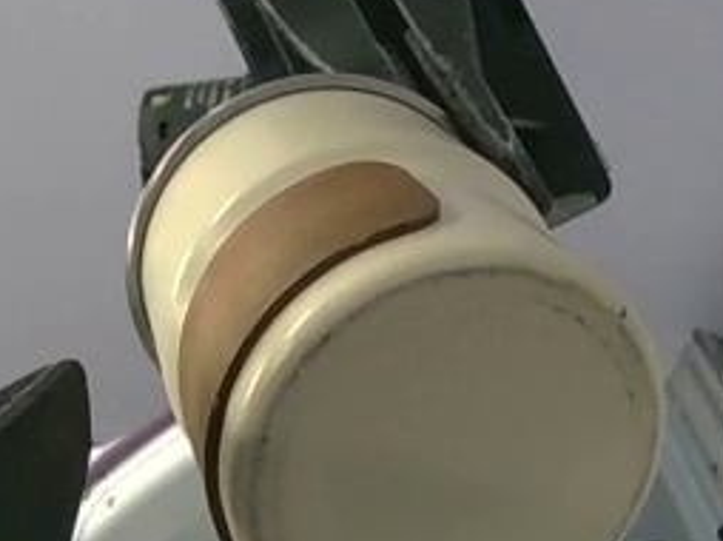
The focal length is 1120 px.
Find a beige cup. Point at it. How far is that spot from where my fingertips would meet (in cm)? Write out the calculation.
Where the fingertips would meet: at (410, 385), depth ≈ 14.9 cm
Beige cup: at (419, 402), depth ≈ 14.6 cm
Forward = object depth − fingertip depth = 14.6 − 14.9 = -0.3 cm
Right of the fingertips ≈ 0.1 cm
Down from the fingertips ≈ 0.2 cm
Total distance = √(forward² + right² + down²) = √((-0.3)² + 0.1² + 0.2²) = 0.4 cm
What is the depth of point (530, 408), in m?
0.151
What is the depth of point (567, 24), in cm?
73.7
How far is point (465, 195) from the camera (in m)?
0.159
